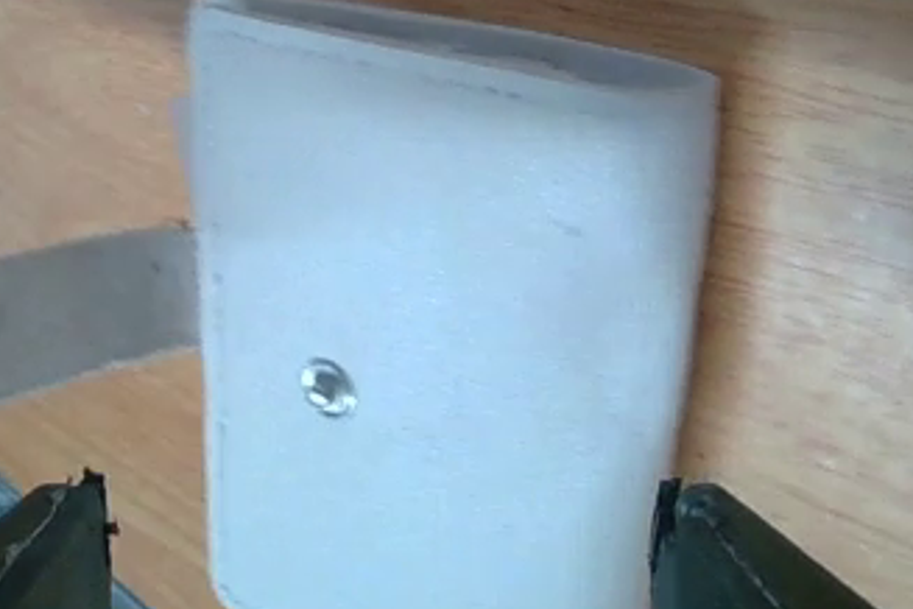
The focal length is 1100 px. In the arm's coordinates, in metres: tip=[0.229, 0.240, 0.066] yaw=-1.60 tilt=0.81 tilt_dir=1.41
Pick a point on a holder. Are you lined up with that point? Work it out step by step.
Holder: pixel (450, 412)
Spot straight below the gripper: (692, 340)
Offset right in the image ≈ -0.028 m
Offset up in the image ≈ -0.019 m
Image right, in the arm's axes = (cos(yaw), sin(yaw)) = (cos(-1.60), sin(-1.60)) = (-0.029, -1.000)
Image up, in the arm's axes = (-sin(yaw), cos(yaw)) = (1.000, -0.029)
Move = offset right * image right + offset up * image up = -0.028 * (-0.029, -1.000) + (-0.019) * (1.000, -0.029) = (-0.018, 0.029) m
New position = tip + move = (0.229, 0.240) + (-0.018, 0.029) = (0.211, 0.269) m
Distance to move = sqrt((-0.018)^2 + 0.029^2) = 0.034 m
Lined up (within 0.02 m)? 0.034 >= 0.02, so no
